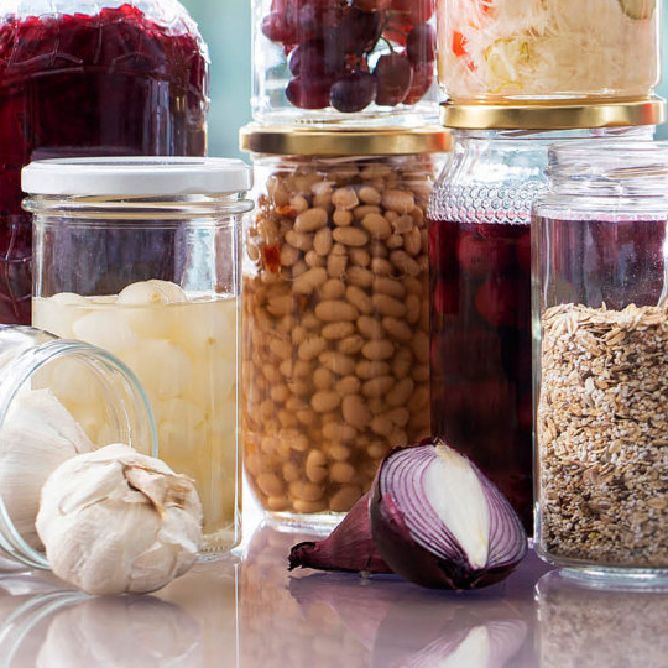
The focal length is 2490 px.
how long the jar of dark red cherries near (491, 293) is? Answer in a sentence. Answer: It comes to about 152 mm.
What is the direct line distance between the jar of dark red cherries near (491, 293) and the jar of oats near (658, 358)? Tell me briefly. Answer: About 96 mm apart.
